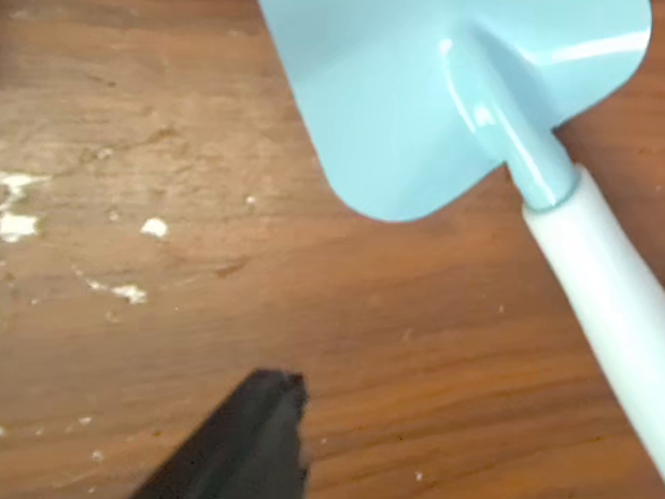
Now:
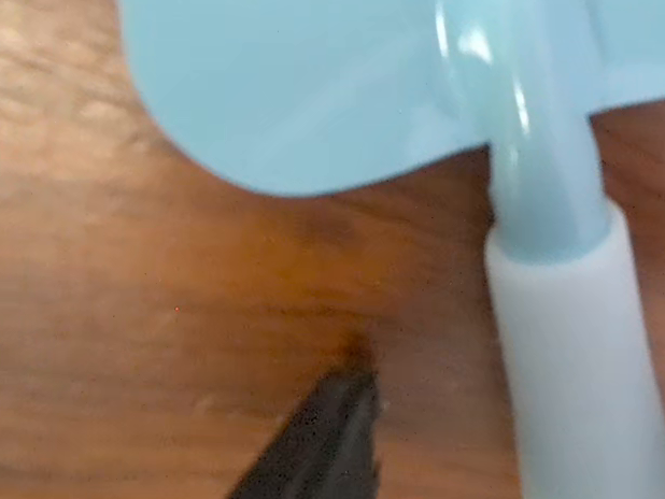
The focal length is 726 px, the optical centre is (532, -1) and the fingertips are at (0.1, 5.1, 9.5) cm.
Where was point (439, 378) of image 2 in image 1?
[525, 285]
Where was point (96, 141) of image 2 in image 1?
[320, 222]
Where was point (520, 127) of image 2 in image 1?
[516, 146]
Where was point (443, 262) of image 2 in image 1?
[505, 225]
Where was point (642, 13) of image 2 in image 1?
[559, 75]
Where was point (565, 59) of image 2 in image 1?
[526, 103]
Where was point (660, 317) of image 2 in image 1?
[636, 215]
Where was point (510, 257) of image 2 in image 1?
[535, 212]
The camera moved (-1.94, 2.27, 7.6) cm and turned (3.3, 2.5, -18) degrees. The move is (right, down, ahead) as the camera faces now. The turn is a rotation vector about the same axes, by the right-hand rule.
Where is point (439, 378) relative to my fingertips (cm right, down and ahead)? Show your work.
In image 1: (525, 285)
Lens distortion: small, but non-square pixels can throw off triangulation
Estimated depth ≈ 10.2 cm
Right of the camera ≈ -1.3 cm
Down from the camera ≈ 5.0 cm
Offset = (right, down, depth) − fingertips = (-1.3, 5.0, 10.2) − (0.1, 5.1, 9.5) = (-1.4, -0.1, 0.7) cm
Is that point where the fingertips would close? maybe
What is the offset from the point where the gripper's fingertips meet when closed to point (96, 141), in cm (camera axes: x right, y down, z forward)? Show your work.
In image 1: (320, 222)
Lens distortion: small, but non-square pixels can throw off triangulation
Estimated depth ≈ 7.8 cm
Right of the camera = (x − centre x) × depth / focal length = (96 − 532) × 7.8 / 726 = -4.7 cm
Down from the camera = (y − centre y) × depth / focal length = (141 − (-1)) × 7.8 / 726 = 1.5 cm
Offset = (right, down, depth) − fingertips = (-4.7, 1.5, 7.8) − (0.1, 5.1, 9.5) = (-4.8, -3.6, -1.7) cm
Is that point where the fingertips would close? no
